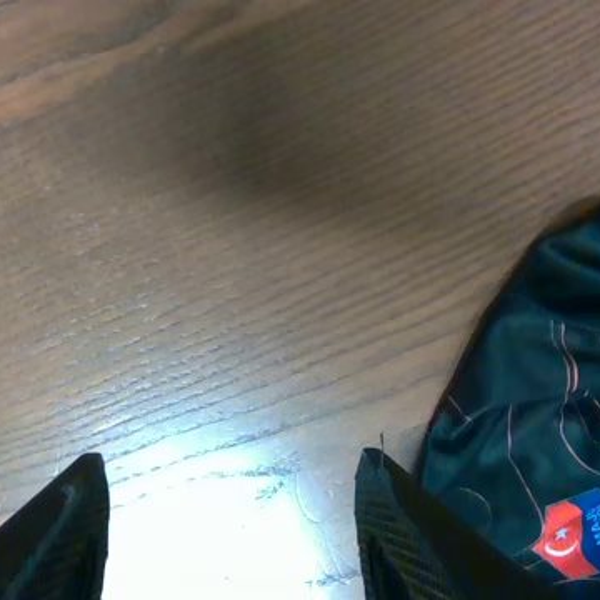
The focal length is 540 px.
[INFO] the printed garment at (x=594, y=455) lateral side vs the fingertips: Right.
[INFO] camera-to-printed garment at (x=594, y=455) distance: 21.9 cm.
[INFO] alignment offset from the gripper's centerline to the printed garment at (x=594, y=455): 14.9 cm to the right, 7.9 cm down.
